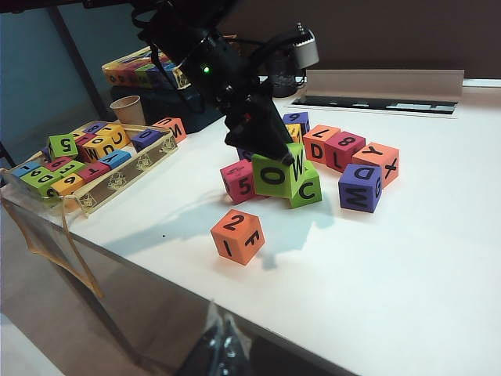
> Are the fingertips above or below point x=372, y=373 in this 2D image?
The fingertips appear above point x=372, y=373 in the 2D image.
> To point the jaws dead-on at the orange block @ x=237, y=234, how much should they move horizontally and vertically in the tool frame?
Move 21 mm to the left and 222 mm down.
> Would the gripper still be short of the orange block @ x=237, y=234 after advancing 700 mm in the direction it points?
no
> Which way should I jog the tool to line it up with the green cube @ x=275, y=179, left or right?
Right for the green cube @ x=275, y=179.
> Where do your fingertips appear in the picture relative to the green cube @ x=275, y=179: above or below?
The fingertips appear below the green cube @ x=275, y=179 in the picture.
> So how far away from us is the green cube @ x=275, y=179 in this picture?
Maybe 422 mm.
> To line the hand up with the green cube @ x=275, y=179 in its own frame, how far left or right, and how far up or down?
In the gripper's own frame, pointing the fingers straight at the green cube @ x=275, y=179 calls for a shift of 27 mm to the right and 132 mm down.
